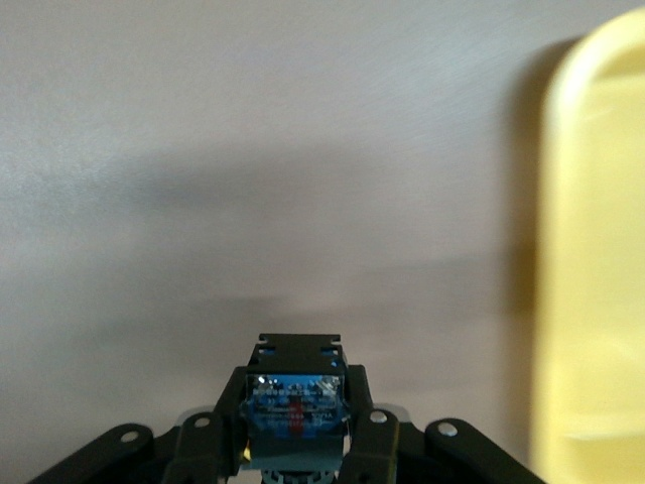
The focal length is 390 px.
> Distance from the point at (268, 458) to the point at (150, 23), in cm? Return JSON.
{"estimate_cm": 19.3}
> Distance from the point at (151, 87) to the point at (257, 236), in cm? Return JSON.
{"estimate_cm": 9.0}
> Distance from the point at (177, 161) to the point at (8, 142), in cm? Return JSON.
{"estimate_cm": 8.7}
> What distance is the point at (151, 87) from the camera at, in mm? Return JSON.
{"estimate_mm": 190}
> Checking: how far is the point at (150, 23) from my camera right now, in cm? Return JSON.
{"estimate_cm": 18.2}
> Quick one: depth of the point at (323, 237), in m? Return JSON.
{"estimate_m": 0.210}
